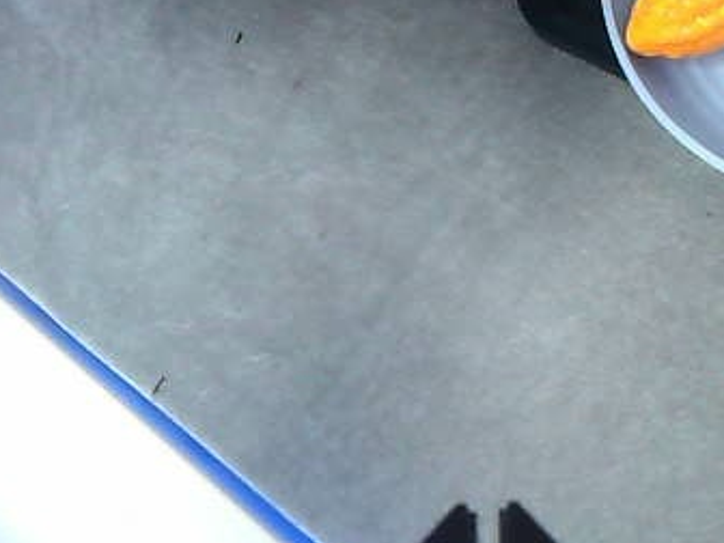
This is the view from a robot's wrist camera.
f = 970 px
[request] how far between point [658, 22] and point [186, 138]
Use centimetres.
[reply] around 22.9 cm
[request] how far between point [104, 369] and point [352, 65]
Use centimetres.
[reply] around 17.2 cm
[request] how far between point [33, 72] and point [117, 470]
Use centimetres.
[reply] around 21.6 cm
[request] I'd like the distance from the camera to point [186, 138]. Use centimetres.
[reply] around 45.5 cm
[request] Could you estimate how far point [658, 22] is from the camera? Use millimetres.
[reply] around 308 mm
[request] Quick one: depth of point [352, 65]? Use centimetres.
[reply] around 41.8 cm
